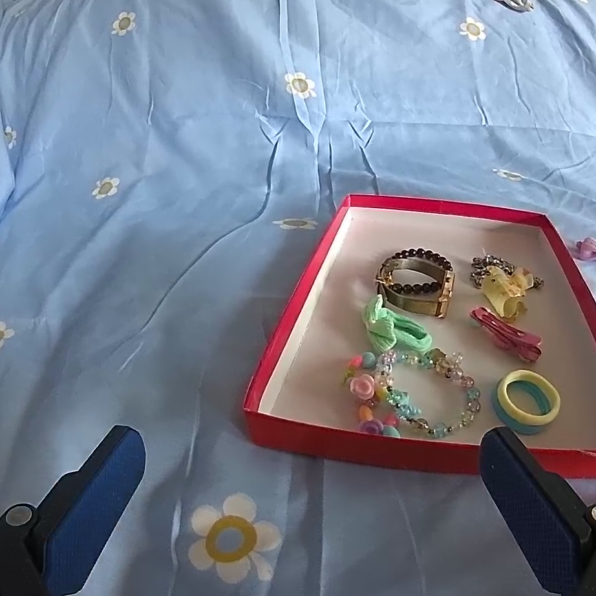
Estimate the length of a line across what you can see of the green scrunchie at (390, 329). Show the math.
True span ≈ 4.5 cm
Opposite edges: (363, 311), (417, 352)
Span in pixels = √((417 - 363)² + (352 - 311)²) = 68 px
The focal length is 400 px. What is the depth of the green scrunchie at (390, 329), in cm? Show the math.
Distance from the camera = focal length · true span / span in pixels = 400 · 4.5 / 68 = 26.5 cm
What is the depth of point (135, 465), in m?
0.10
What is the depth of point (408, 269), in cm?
31.1
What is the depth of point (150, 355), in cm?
24.9
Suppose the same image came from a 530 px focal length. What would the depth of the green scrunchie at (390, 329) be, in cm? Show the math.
Distance from the camera = focal length · true span / span in pixels = 530 · 4.5 / 68 = 35.1 cm
